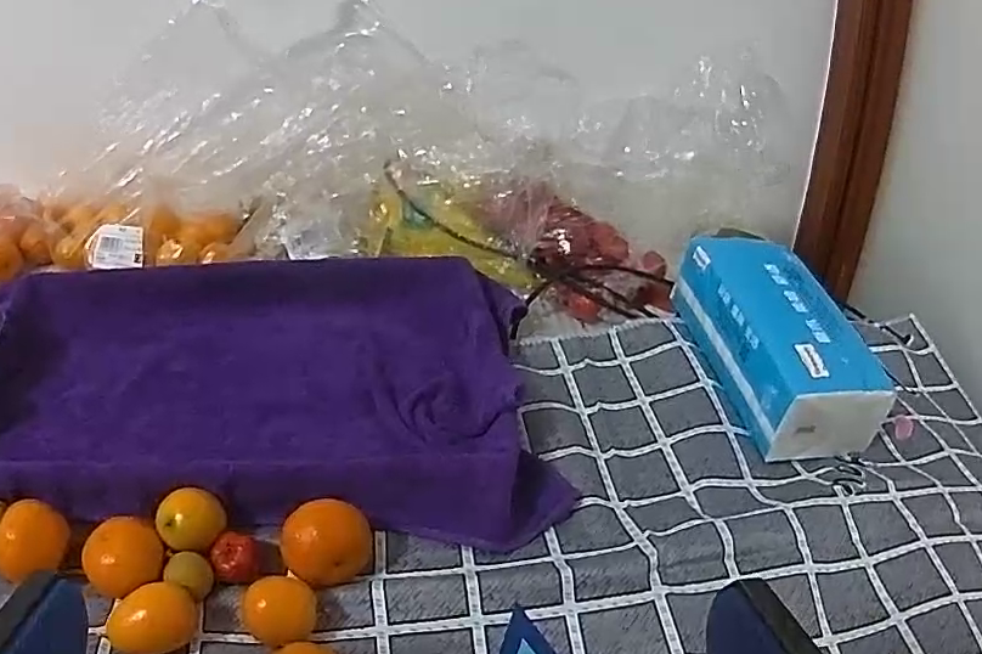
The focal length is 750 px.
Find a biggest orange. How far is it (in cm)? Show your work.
Position in the image: (325, 536)
Edges: (282, 553), (371, 530)
Size in pixels = √((371 - 282)² + (553 - 530)²) = 92 px
Real size ≈ 4.2 cm
Depth = focal length · real size / size in pixels = 750 · 4.2 / 92 = 34.2 cm
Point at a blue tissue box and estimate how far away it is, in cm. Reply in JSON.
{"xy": [805, 382], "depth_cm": 36.8}
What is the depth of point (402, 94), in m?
0.530
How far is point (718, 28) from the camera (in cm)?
57.1
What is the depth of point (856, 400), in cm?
37.0
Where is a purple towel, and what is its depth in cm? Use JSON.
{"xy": [264, 382], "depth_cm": 46.1}
